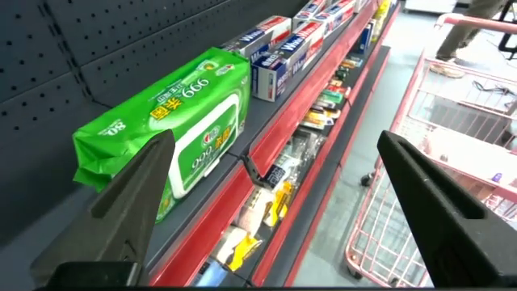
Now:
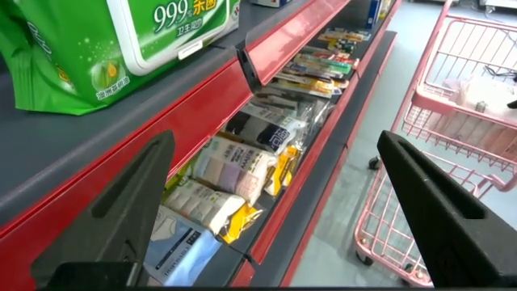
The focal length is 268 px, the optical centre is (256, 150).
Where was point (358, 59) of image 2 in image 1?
[349, 88]
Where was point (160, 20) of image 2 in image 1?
[195, 166]
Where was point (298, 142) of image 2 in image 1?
[293, 178]
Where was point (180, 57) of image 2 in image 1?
[205, 175]
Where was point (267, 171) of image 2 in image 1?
[266, 206]
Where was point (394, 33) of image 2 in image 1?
[388, 48]
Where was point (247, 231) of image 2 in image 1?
[249, 259]
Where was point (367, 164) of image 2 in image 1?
[359, 181]
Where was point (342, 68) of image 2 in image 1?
[334, 97]
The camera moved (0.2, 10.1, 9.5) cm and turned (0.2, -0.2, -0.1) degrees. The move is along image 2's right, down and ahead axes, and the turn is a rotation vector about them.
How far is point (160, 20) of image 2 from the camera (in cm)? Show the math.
Same point in image 1: (195, 166)
Lens distortion: small
Without the rotation = (195, 166) rotated by (-0.2, 0.2, 0.1) degrees = (196, 167)
Parallax in y = 167 − 20 = 147 px
Pixels from centre = 167 − 150 = 17 px
Depth = (focal length × move down − pixels from centre × move ahead) ÷ parallax = (268 × 10.1 − 17 × 9.5) ÷ 147 = (2706.8 − 161.5) ÷ 147 = 2545.3 ÷ 147 = 17.3 cm
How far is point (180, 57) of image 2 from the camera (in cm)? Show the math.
Same point in image 1: (205, 175)
Lens distortion: small
Without the rotation = (205, 175) rotated by (-0.2, 0.2, 0.1) degrees = (206, 176)
Parallax in y = 176 − 57 = 119 px
Pixels from centre = 176 − 150 = 26 px
Depth = (focal length × move down − pixels from centre × move ahead) ÷ parallax = (268 × 10.1 − 26 × 9.5) ÷ 119 = (2706.8 − 247) ÷ 119 = 2459.8 ÷ 119 = 20.7 cm
